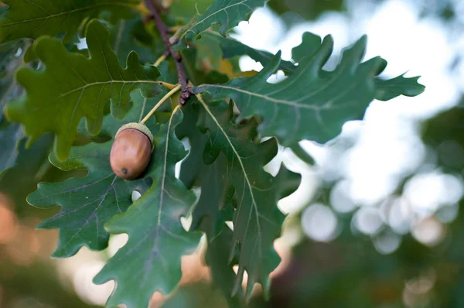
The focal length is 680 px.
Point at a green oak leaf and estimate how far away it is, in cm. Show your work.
Location: (305, 94)
Edge pixels: (196, 91), (373, 82)
Size in the image = √((373 - 196)² + (91 - 82)²) = 177 px
Physical size ≈ 7.3 cm
Depth = focal length · physical size / size in the image = 680 · 7.3 / 177 = 28.0 cm
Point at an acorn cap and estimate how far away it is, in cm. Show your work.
Location: (138, 128)
Edge pixels: (121, 126), (152, 134)
Size in the image = √((152 - 121)² + (134 - 126)²) = 32 px
Physical size ≈ 1.6 cm
Depth = focal length · physical size / size in the image = 680 · 1.6 / 32 = 34.0 cm
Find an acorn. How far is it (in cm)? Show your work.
Location: (131, 150)
Edge pixels: (123, 178), (139, 123)
Size in the image = √((139 - 123)² + (178 - 123)²) = 57 px
Physical size ≈ 2.7 cm
Depth = focal length · physical size / size in the image = 680 · 2.7 / 57 = 32.2 cm
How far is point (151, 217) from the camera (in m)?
0.296
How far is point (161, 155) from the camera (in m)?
0.317
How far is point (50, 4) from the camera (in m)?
0.370
